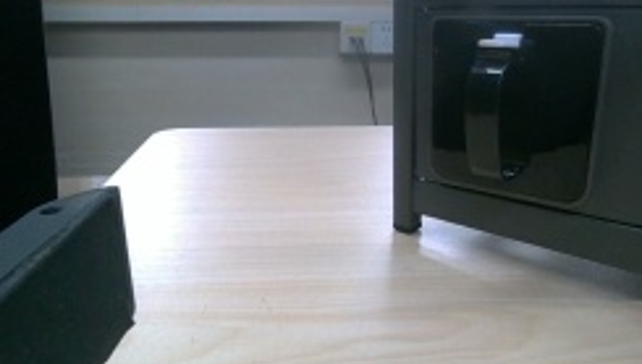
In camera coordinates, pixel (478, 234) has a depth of 11.0 inches.
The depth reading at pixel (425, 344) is 7.4 inches.
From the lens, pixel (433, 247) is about 10.4 inches away.
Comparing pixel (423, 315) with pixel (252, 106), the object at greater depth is pixel (252, 106).
